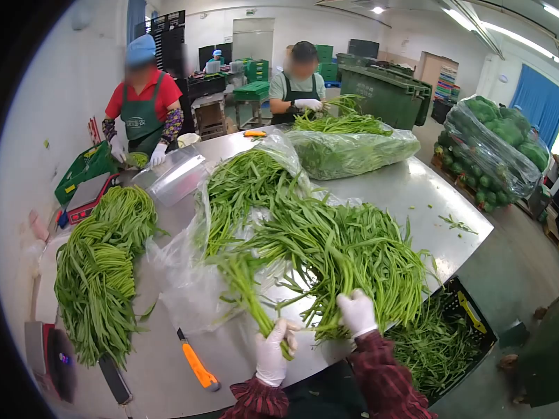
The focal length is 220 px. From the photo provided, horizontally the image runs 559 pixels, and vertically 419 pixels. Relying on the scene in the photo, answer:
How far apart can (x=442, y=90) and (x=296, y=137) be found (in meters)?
6.88

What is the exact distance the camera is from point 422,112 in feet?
7.72

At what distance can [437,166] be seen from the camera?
2.54 m

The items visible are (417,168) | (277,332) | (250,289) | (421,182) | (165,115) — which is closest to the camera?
(277,332)

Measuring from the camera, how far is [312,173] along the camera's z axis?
2.926ft

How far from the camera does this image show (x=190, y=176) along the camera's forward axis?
971 millimetres

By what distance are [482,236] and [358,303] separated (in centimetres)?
80.3

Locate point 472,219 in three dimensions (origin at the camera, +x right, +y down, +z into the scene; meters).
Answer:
(0.888, 0.036, 0.699)

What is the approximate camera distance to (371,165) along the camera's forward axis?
92.1 cm

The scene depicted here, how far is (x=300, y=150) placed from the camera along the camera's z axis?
2.954 ft

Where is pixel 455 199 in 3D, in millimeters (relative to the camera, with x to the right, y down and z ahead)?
(874, -62, 809)

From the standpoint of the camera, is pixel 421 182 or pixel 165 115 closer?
pixel 421 182

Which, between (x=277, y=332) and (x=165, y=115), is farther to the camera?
(x=165, y=115)

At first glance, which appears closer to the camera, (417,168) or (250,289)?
(250,289)

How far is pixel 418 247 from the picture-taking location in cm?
62.7

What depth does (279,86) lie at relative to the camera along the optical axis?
1.31m

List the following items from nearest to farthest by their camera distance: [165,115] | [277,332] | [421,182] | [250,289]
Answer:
1. [277,332]
2. [250,289]
3. [421,182]
4. [165,115]

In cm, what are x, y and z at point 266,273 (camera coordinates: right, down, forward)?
(-3.9, 17.8, 58.4)

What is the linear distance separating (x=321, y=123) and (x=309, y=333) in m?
1.03

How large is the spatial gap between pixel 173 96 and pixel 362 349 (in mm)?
1490

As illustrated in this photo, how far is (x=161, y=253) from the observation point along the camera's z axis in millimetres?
639

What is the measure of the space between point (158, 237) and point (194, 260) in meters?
0.26

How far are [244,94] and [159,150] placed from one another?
1818mm
